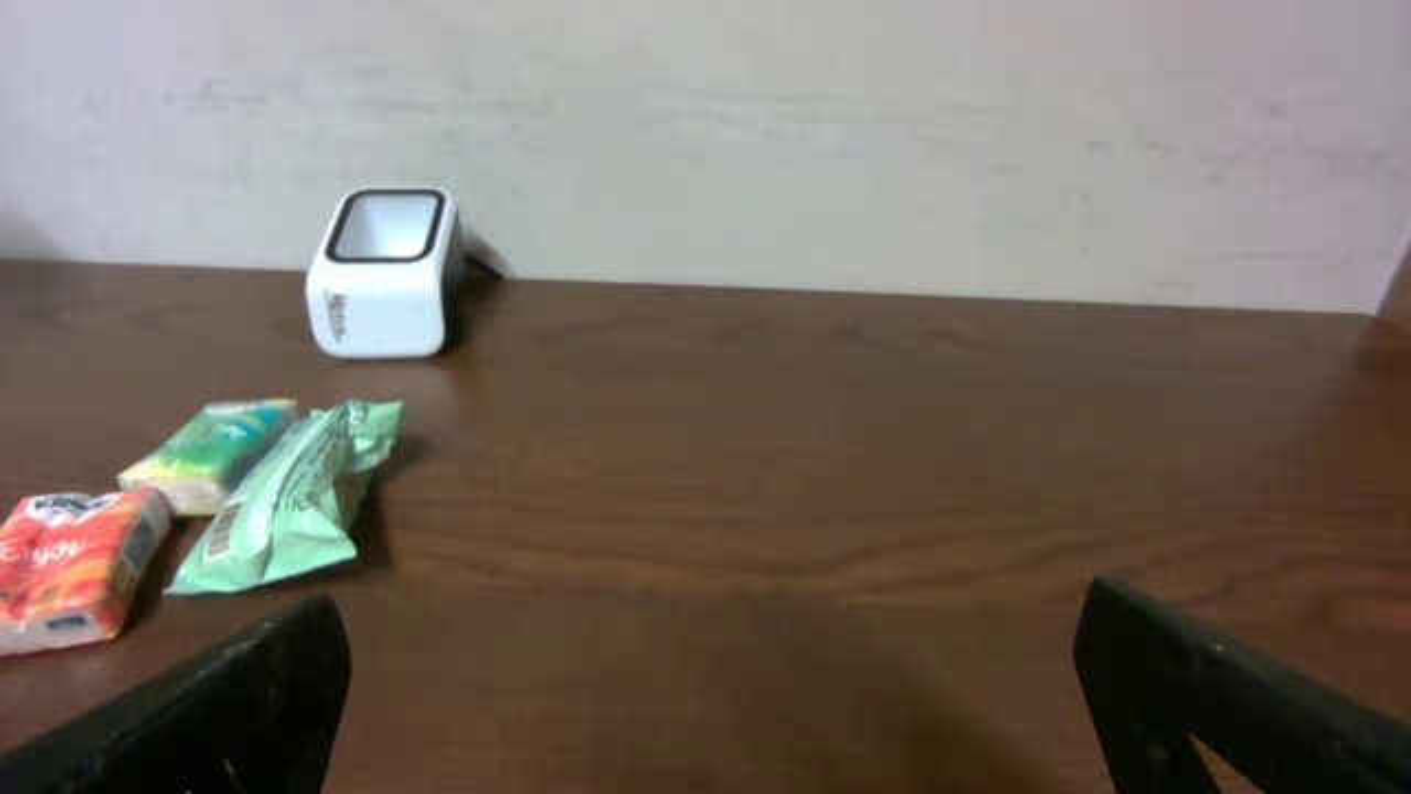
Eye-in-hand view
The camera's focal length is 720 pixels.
**Is the claim 'the orange tissue pack is not on the right side of the photo' correct?**
yes

**In which direction, right or left, would the orange tissue pack travel across the frame if it were brought toward the middle?**
right

